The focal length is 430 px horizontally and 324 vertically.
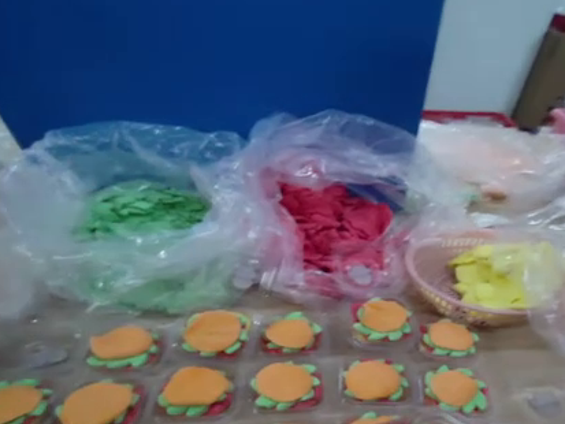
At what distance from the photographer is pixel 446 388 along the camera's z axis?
0.301 meters

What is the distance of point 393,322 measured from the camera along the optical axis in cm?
34.4

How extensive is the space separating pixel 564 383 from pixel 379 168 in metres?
0.322

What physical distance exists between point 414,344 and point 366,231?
0.601 feet

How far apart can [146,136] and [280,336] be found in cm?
26.7

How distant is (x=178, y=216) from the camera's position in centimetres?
41.7

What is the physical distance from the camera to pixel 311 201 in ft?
1.598

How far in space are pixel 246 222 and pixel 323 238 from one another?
0.294 feet

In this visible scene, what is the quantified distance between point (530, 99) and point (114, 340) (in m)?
0.856

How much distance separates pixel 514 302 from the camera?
1.205 feet

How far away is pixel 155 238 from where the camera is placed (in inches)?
16.01

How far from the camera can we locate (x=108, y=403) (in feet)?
1.080

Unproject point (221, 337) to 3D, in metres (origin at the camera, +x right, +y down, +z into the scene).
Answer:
(-0.054, 0.141, 0.363)

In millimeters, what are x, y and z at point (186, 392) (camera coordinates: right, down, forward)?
(-80, 188, 329)

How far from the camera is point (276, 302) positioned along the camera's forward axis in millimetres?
382

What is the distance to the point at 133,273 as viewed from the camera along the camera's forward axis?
1.281ft

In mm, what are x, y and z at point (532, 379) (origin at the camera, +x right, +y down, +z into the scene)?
(222, 193, 319)
